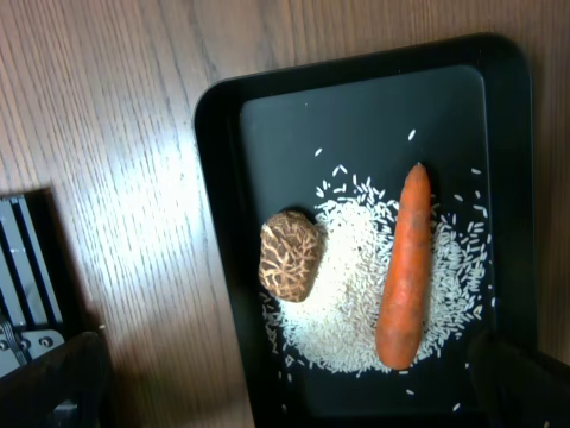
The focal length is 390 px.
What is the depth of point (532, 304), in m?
0.229
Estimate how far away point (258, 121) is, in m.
0.260
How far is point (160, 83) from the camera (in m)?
0.265
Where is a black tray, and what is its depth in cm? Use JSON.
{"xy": [448, 88], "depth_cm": 23.9}
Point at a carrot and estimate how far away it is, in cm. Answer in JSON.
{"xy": [400, 310], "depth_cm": 25.2}
